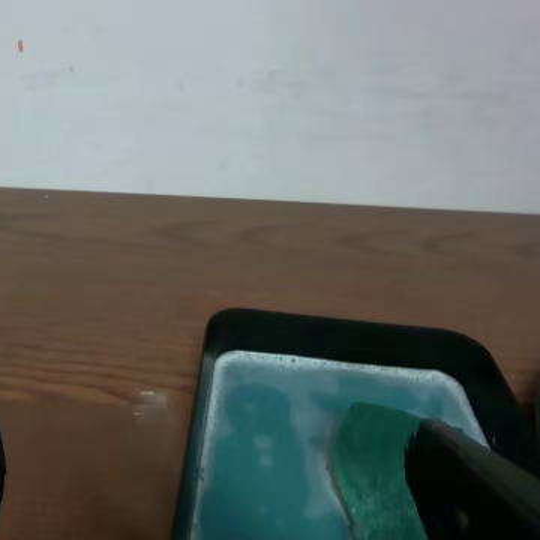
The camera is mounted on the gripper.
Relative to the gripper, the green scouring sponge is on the right.
